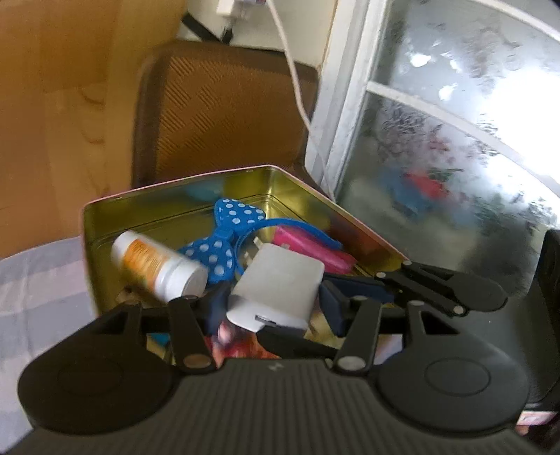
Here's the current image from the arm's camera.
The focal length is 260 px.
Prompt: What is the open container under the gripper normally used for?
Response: Holding and storing small items

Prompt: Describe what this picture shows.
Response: A black gripper has a small white object between its fingers over an open bin of assorted items, including a white cylinder and a blue item with dark dots, with a brown chair back and a glass panel behind.

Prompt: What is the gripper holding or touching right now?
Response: It has a small white object with rounded corners between its black fingers.

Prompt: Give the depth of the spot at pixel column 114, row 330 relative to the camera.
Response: Approximately 7.5 centimeters.

